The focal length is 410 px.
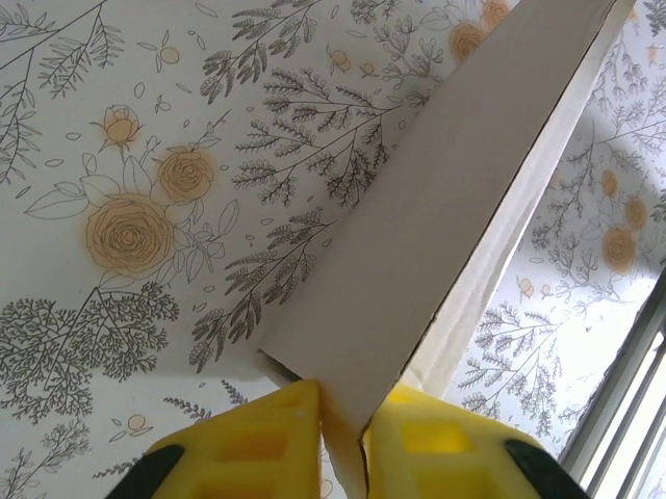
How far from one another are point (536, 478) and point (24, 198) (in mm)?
223

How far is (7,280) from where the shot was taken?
0.593 feet

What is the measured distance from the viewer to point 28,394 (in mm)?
180

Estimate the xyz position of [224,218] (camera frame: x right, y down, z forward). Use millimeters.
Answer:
(-60, -17, 218)

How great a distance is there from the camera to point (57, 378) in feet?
0.605

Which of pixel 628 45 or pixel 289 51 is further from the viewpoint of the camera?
pixel 628 45

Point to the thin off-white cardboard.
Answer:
(437,208)

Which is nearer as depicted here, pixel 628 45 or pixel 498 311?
pixel 498 311

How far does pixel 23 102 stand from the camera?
0.618 ft

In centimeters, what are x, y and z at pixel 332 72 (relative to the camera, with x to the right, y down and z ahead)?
(-0.3, -11.0, 24.9)

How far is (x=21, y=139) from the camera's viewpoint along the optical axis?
0.187m

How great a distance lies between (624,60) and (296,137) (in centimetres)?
32.0

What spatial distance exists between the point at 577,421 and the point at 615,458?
5.1 centimetres

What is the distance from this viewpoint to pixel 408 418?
7.1 cm

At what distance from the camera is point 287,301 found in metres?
0.227

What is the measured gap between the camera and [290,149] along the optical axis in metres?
0.235

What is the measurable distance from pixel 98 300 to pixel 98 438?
64mm
